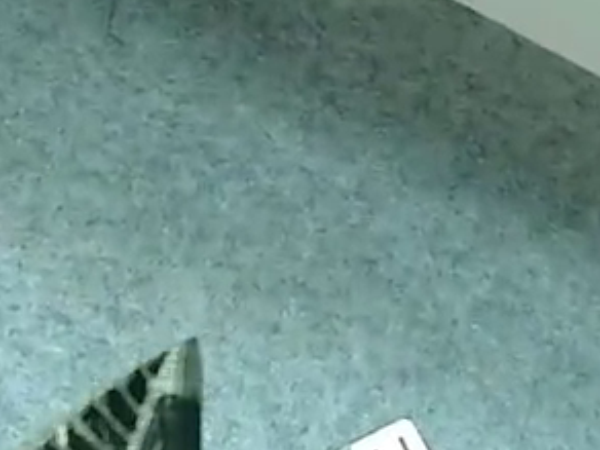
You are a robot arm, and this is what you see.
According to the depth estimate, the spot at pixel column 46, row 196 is 0.360 meters from the camera.
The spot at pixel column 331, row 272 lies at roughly 0.394 meters from the camera.
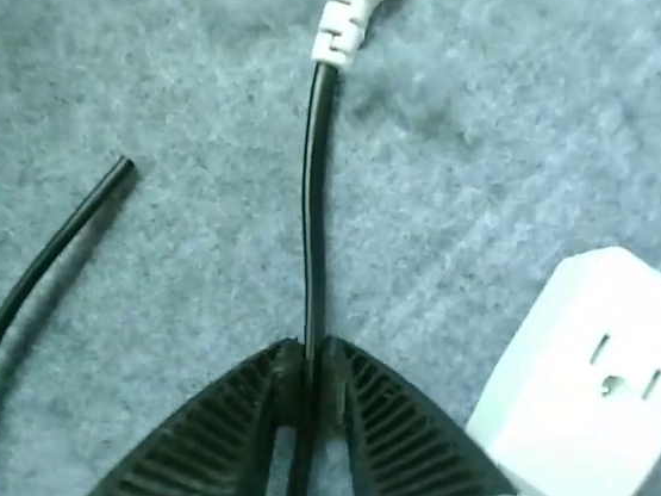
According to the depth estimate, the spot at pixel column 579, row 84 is 0.158 meters from the camera.
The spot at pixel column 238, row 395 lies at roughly 0.108 meters from the camera.
